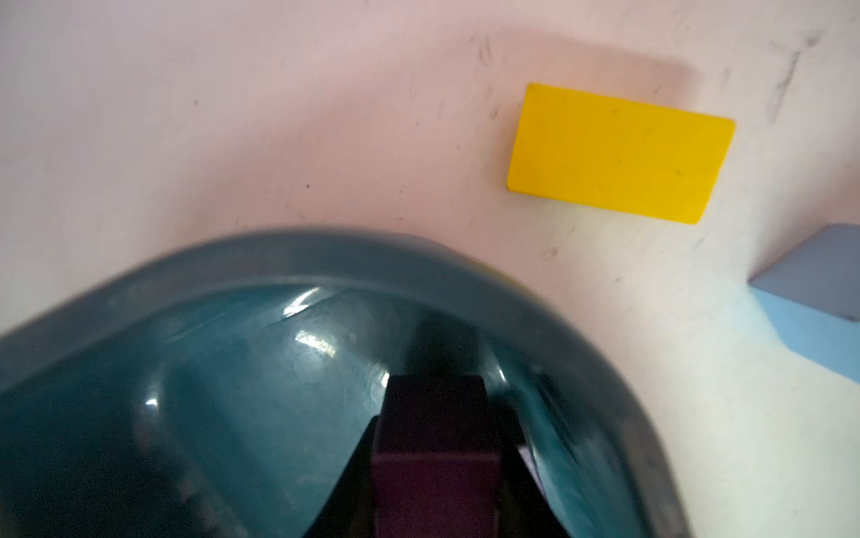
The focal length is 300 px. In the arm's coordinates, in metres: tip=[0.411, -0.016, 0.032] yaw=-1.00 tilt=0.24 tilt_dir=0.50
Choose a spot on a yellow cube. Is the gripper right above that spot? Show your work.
Yellow cube: pixel (601, 152)
Going straight down, the gripper lands at: (431, 434)
Offset right in the image ≈ 0.043 m
Offset up in the image ≈ 0.078 m
Image right, in the arm's axes = (cos(yaw), sin(yaw)) = (cos(-1.00), sin(-1.00)) = (0.540, -0.841)
Image up, in the arm's axes = (-sin(yaw), cos(yaw)) = (0.841, 0.540)
Move = offset right * image right + offset up * image up = 0.043 * (0.540, -0.841) + 0.078 * (0.841, 0.540) = (0.089, 0.006) m
Goal = tip + move = (0.411, -0.016) + (0.089, 0.006) = (0.500, -0.010) m
Distance to move = sqrt(0.089^2 + 0.006^2) = 0.089 m
Lined up (within 0.02 m)? 0.089 >= 0.02, so no
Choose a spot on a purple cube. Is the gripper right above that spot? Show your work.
Purple cube: pixel (437, 454)
Going straight down, the gripper lands at: (431, 434)
Offset right in the image ≈ 0.001 m
Offset up in the image ≈ 0.015 m, after correcting for the viewing angle (in raw pixels, the point is below the landing spot)
Image right, in the arm's axes = (cos(yaw), sin(yaw)) = (cos(-1.00), sin(-1.00)) = (0.540, -0.841)
Image up, in the arm's axes = (-sin(yaw), cos(yaw)) = (0.841, 0.540)
Move = offset right * image right + offset up * image up = 0.001 * (0.540, -0.841) + 0.015 * (0.841, 0.540) = (0.013, 0.007) m
Goal = tip + move = (0.411, -0.016) + (0.013, 0.007) = (0.424, -0.009) m
Distance to move = sqrt(0.013^2 + 0.007^2) = 0.015 m
Lined up (within 0.02 m)? 0.015 < 0.02, so yes
